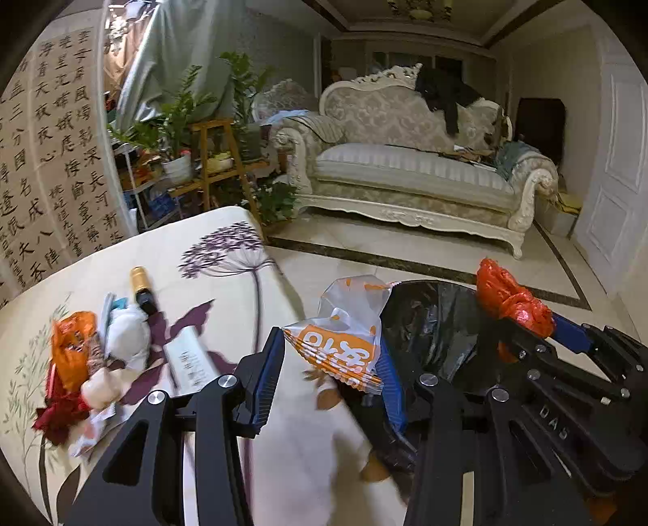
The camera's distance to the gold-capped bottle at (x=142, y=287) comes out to 20.5 cm.
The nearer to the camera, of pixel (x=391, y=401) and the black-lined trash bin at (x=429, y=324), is pixel (x=391, y=401).
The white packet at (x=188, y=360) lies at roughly 15.3 cm from the camera.
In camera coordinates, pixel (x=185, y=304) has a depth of 21.4 cm.
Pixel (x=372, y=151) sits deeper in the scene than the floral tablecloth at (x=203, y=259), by 109.9 cm.
